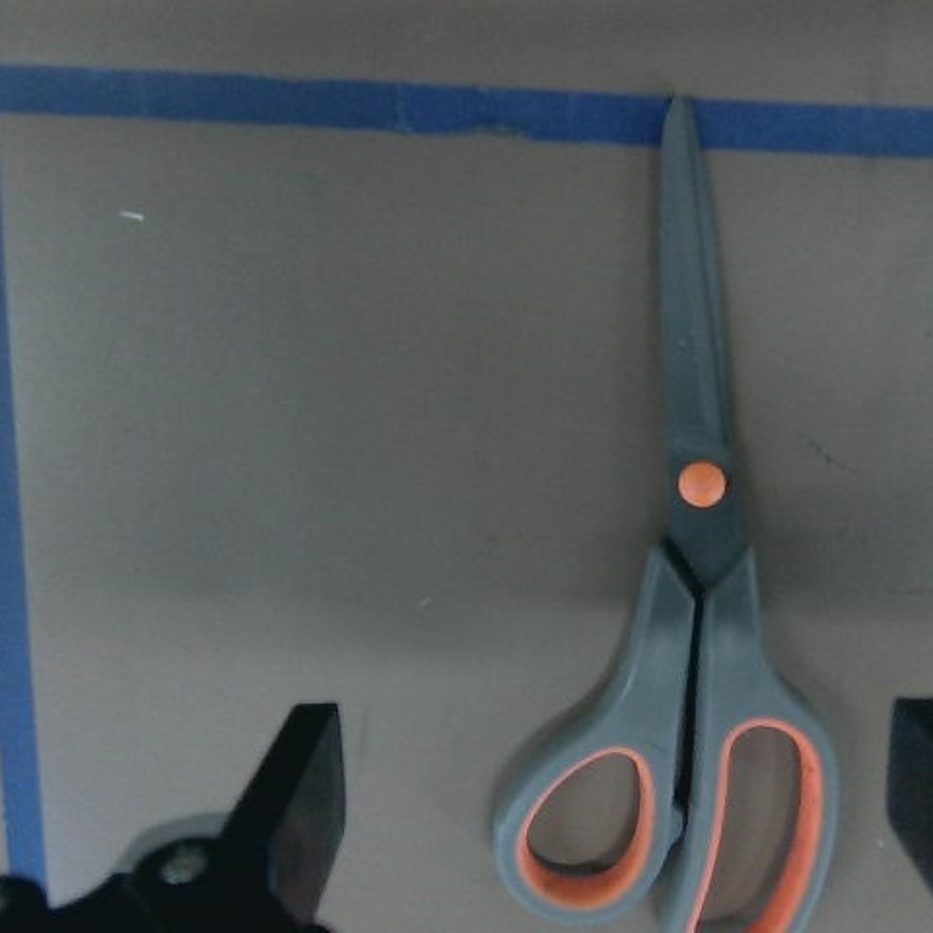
**Question:** Quick one: fingertip distance to the scissors seen at (692, 689)?
**Answer:** 0.05 m

